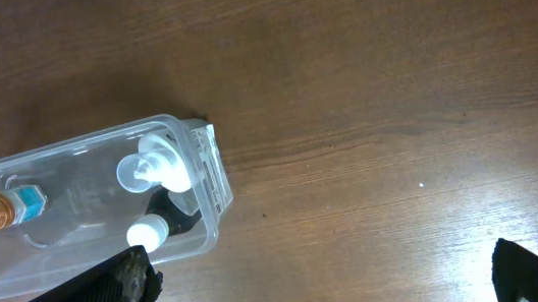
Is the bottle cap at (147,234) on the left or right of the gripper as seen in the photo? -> Left.
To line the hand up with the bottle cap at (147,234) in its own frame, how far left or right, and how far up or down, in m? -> 0.143 meters left; 0.122 meters down.
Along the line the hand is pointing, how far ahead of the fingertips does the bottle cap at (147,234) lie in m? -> 0.156 meters.
